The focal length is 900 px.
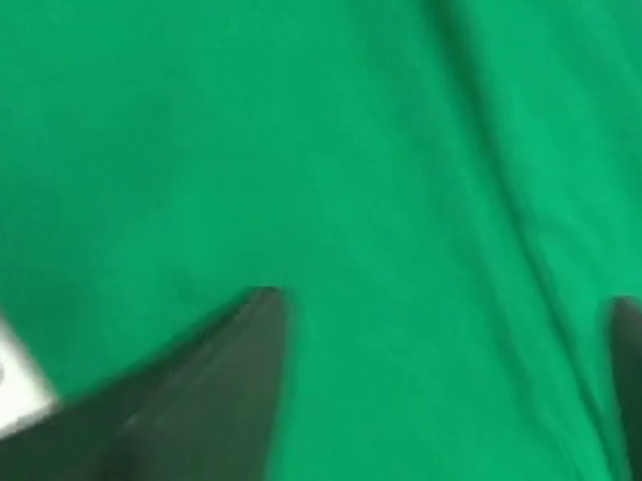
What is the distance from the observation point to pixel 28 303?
18.5 cm

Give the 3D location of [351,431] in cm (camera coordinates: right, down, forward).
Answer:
(0.9, 5.0, 23.9)

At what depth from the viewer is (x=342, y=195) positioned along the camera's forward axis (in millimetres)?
226

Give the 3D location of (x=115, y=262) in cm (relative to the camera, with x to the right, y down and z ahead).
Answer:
(-4.1, 0.4, 19.3)

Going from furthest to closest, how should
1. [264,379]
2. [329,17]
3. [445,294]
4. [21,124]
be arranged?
[445,294], [329,17], [21,124], [264,379]

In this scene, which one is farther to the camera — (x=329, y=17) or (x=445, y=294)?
(x=445, y=294)

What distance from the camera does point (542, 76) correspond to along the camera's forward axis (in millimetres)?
267

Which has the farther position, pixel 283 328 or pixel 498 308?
pixel 498 308

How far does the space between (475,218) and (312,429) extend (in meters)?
0.07

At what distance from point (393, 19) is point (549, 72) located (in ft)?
0.21

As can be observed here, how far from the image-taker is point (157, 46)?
19.2 centimetres

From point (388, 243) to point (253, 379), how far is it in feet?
0.38

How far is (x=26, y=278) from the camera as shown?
184 millimetres

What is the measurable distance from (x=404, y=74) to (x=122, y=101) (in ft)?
0.25

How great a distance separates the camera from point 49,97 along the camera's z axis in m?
0.18

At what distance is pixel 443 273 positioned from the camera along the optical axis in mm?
252

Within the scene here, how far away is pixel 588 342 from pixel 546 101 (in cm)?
8.5

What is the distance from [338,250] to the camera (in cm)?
22.7

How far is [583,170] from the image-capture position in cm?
28.6

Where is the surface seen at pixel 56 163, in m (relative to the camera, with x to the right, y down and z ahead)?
(-0.051, -0.015, 0.183)

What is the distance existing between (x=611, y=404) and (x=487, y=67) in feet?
0.44

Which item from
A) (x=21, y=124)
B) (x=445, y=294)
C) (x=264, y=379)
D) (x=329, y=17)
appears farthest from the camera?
(x=445, y=294)

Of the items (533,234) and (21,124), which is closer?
(21,124)
